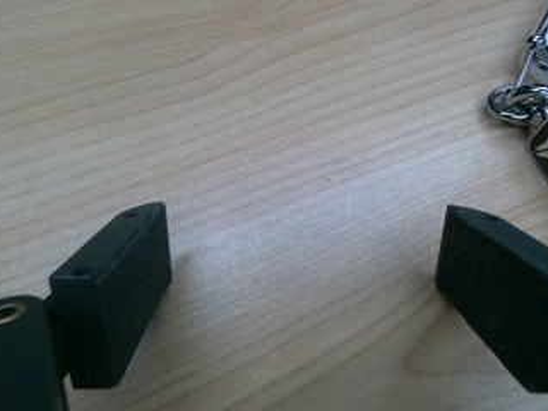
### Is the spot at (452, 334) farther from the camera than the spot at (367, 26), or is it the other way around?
spot at (367, 26)

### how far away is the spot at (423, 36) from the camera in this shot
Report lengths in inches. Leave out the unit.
6

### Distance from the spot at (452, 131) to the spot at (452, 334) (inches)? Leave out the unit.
3

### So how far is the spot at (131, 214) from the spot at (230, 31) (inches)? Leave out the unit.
4

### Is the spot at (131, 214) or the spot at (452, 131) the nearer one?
spot at (131, 214)

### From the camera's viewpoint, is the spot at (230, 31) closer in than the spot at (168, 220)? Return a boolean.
false

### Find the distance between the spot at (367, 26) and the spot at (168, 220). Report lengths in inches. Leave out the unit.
5

